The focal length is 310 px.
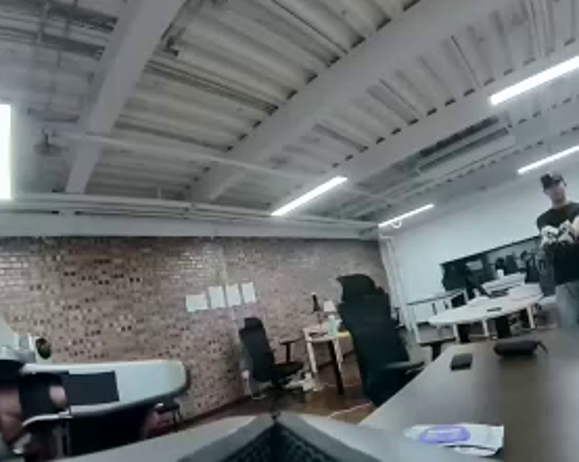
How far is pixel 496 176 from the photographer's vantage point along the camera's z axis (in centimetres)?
515.4

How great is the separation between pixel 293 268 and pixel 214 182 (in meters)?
2.356

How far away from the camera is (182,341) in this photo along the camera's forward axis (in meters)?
3.653

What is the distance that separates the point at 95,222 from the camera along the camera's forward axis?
3348 millimetres

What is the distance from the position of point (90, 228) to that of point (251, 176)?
7.108ft

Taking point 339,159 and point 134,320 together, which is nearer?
point 134,320

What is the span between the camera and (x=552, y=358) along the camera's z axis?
0.837 meters

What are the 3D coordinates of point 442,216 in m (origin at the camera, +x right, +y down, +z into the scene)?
(2.973, -0.316, 5.883)

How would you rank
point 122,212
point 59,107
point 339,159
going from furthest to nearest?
1. point 339,159
2. point 122,212
3. point 59,107

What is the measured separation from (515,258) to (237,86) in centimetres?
540.1

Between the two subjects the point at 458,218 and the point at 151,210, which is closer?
the point at 151,210

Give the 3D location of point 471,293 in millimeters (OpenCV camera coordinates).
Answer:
(3491, 1144, 5536)

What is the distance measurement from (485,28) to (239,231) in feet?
13.044

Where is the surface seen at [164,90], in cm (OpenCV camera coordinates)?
(-102.4, -118.2, 242.1)

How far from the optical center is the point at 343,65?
8.136ft

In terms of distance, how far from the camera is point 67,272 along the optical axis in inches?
117.18

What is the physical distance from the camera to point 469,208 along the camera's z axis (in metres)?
5.534

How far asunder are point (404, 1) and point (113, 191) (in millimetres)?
3756

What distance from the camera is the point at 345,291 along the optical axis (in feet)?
6.551

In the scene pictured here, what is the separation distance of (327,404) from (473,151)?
3852mm

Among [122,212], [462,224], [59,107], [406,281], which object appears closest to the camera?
[59,107]

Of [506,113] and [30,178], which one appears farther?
[506,113]

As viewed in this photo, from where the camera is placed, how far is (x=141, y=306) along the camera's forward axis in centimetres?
343.9
